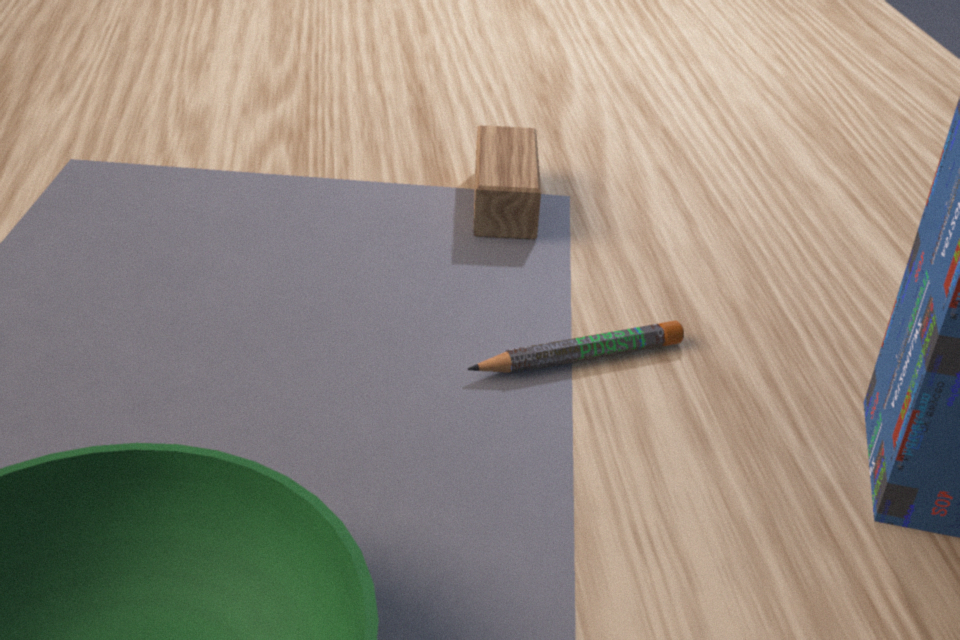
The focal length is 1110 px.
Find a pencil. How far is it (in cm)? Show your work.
Position in the image: (583, 348)
Edges: (468, 369), (683, 331)
Size in pixels = sqrt((683 - 468)^2 + (369 - 331)^2) = 218 px
True size ≈ 8.9 cm
Distance = focal length * true size / size in pixels = 1110 * 8.9 / 218 = 45.3 cm
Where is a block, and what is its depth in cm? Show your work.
Position in the image: (507, 183)
Edges: (475, 181), (540, 183)
Size in pixels = sqrt((540 - 475)^2 + (183 - 181)^2) = 65 px
True size ≈ 2.9 cm
Distance = focal length * true size / size in pixels = 1110 * 2.9 / 65 = 49.5 cm
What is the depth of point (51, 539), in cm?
31.6
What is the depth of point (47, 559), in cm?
31.4
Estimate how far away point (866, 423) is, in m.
0.405
